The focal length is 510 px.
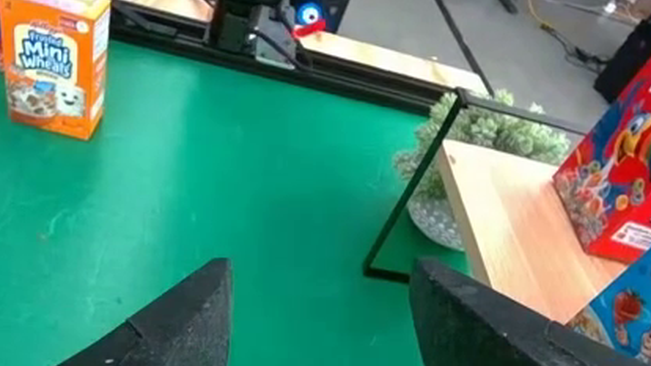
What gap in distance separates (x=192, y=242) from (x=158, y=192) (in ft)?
0.21

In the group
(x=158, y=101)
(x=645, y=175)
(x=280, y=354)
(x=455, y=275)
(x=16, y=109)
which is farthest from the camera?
(x=158, y=101)

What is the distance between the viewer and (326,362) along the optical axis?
14.41 inches

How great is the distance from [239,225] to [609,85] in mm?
3709

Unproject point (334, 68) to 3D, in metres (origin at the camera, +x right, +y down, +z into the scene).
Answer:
(0.010, -0.153, 0.694)

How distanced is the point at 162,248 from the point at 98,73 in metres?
0.17

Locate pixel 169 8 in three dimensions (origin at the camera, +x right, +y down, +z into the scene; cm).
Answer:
(-21.7, -24.1, 70.1)

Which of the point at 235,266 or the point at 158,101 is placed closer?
the point at 235,266

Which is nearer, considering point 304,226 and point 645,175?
point 645,175

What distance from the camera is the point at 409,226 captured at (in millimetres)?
506

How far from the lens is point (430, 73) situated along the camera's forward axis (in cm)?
79.3

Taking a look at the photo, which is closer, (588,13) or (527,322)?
(527,322)

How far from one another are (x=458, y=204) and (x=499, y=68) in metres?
3.23

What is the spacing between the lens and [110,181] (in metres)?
0.43

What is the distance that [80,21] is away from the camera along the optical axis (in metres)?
0.39

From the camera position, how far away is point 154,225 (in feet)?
1.34

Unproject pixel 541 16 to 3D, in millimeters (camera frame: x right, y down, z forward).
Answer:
(1811, -1401, 4497)

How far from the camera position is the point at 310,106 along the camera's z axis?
0.63 metres

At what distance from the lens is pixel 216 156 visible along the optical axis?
0.50 meters

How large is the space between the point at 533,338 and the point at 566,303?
22.2cm

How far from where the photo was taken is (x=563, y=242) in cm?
31.0

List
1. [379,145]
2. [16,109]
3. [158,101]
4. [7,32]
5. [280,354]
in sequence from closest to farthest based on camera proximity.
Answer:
[280,354] < [7,32] < [16,109] < [158,101] < [379,145]

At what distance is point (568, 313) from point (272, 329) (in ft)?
0.65
